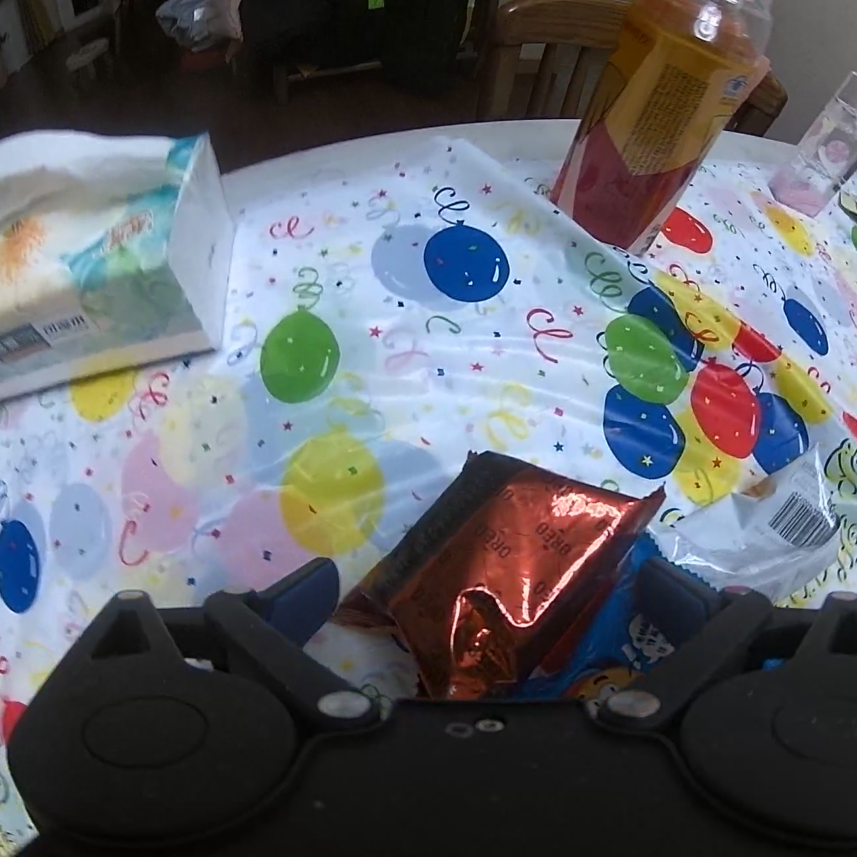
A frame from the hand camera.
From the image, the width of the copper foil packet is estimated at 2.9 in.
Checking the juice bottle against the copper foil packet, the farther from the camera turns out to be the juice bottle.
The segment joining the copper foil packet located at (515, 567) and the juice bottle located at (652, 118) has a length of 7.7 in.
